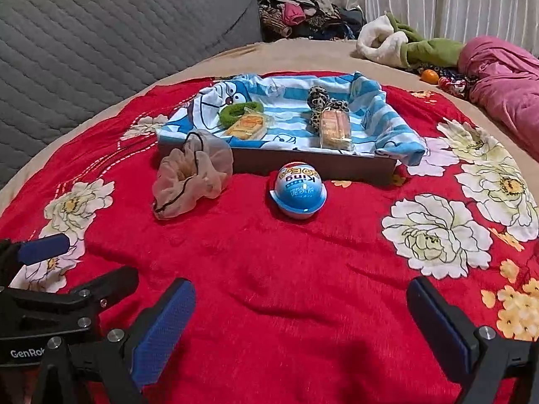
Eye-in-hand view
Operator: Suppose you skip the green scrunchie at 230,114 except when it is nearer the camera than the blue egg at 299,193. Do you skip the green scrunchie at 230,114?
(A) yes
(B) no
Robot: A
Operator: Which of the green scrunchie at 230,114 or the blue egg at 299,193 survives longer if the picture is cropped downward from its top?
(A) the green scrunchie
(B) the blue egg
Robot: B
